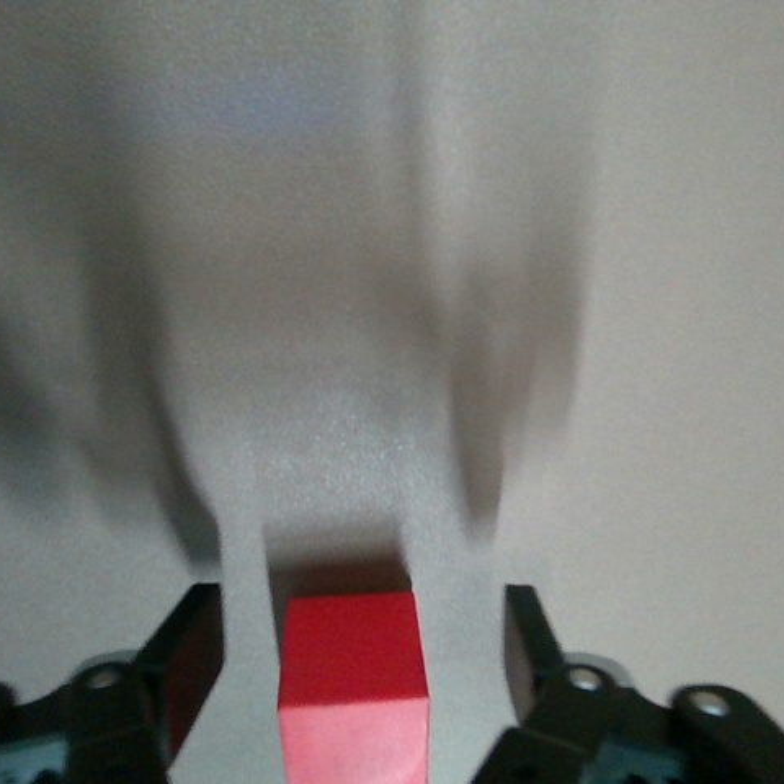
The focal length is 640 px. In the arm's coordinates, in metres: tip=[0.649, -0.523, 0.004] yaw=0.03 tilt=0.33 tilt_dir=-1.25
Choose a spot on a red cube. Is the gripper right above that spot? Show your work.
Red cube: pixel (353, 685)
Spot straight below the gripper: (363, 638)
Error right in the picture: about -0.004 m
Error up in the picture: about 0.015 m, ignoring height (the point only appears below the landing spot because of the viewpoint)
Picture right, in the arm's axes = (cos(yaw), sin(yaw)) = (cos(0.03), sin(0.03)) = (1.000, 0.030)
Picture up, in the arm's axes = (-sin(yaw), cos(yaw)) = (-0.030, 1.000)
Move = error right * picture right + error up * picture up = -0.004 * (1.000, 0.030) + 0.015 * (-0.030, 1.000) = (-0.004, 0.015) m
Target = tip + move = (0.649, -0.523) + (-0.004, 0.015) = (0.645, -0.508) m
Length of the move = sqrt((-0.004)^2 + 0.015^2) = 0.016 m
Lined up (within 0.02 m)? 0.016 < 0.02, so yes
